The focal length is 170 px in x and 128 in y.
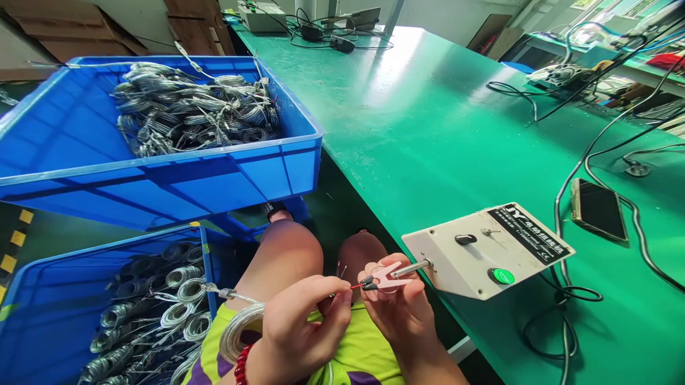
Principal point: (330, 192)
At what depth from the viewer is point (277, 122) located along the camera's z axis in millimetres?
516

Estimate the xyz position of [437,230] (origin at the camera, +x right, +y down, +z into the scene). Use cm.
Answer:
(12.1, 5.7, 19.1)

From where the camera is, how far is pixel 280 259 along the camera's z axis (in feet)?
0.887

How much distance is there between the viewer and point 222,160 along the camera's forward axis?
0.242m

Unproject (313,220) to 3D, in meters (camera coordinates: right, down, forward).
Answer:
(-0.101, 0.211, 0.987)

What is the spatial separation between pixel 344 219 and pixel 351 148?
0.782 m

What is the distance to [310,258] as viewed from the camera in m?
0.282

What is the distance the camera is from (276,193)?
1.389 feet

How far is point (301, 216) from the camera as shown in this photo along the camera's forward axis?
0.843 m

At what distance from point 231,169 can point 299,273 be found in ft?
0.779

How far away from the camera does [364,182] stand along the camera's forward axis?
29.3cm

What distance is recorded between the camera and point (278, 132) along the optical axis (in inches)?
20.71

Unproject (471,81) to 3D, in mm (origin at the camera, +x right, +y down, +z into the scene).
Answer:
(539, -566, 647)

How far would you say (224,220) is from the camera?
0.678 meters

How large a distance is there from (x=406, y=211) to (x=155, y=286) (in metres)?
1.150

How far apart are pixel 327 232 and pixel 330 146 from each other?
0.785 meters

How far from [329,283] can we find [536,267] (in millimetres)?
219
